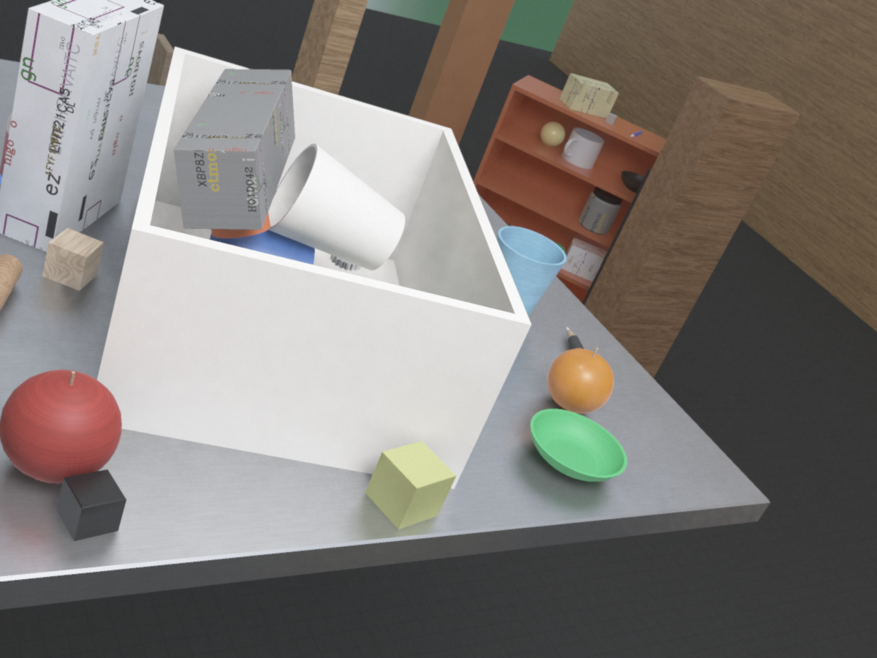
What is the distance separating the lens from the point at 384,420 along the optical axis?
80.5 cm

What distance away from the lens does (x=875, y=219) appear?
13.925 ft

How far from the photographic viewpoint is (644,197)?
2.46 m

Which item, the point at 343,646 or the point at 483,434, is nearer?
the point at 483,434

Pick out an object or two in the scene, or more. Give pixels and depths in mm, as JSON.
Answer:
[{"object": "bowl", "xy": [577, 445], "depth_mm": 974}, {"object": "block", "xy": [90, 504], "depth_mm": 654}]

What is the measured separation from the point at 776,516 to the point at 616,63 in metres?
3.66

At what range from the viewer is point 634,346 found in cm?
262.5

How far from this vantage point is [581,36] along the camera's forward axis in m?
6.04

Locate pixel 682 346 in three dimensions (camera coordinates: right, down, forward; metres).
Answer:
(0.821, 0.060, 3.396)

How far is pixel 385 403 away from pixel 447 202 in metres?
0.29

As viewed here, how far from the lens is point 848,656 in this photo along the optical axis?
2294 mm

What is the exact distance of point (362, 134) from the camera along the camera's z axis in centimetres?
108.4

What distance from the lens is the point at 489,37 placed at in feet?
9.91

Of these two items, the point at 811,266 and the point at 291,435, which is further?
the point at 811,266

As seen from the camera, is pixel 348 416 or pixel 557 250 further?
pixel 557 250

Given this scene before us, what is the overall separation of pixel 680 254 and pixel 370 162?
153.3 cm

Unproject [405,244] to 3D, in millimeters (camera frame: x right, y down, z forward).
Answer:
(-37, -95, 1138)

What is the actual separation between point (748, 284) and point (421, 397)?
11.751 ft
